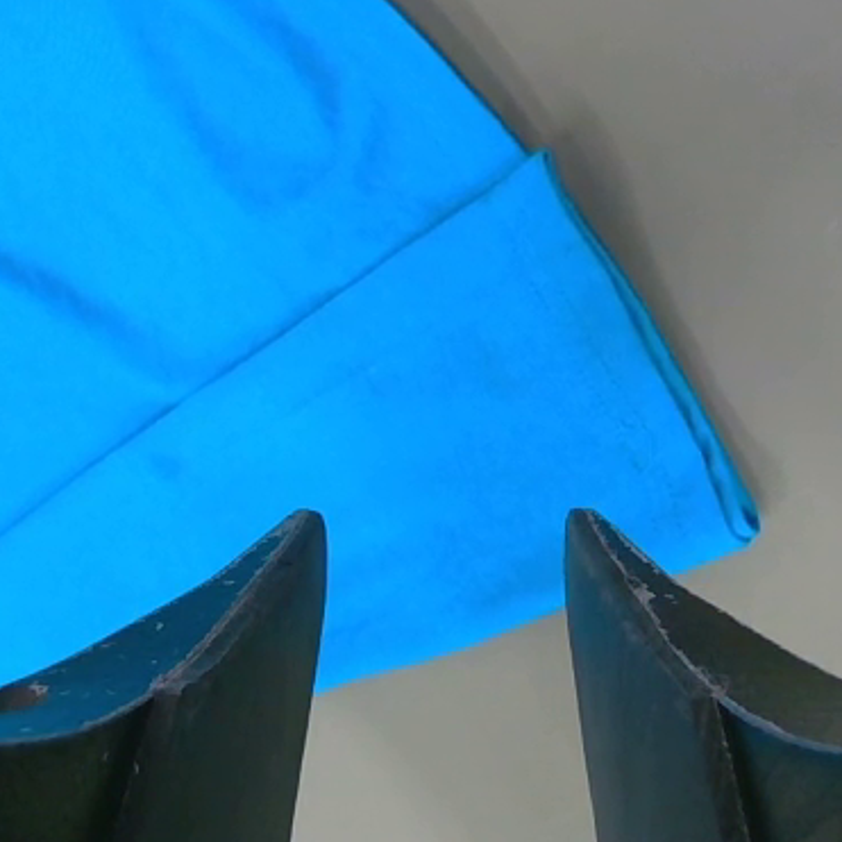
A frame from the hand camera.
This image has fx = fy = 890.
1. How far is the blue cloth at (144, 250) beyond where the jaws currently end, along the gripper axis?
13.4 cm
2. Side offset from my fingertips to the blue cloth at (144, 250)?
9.6 cm to the left
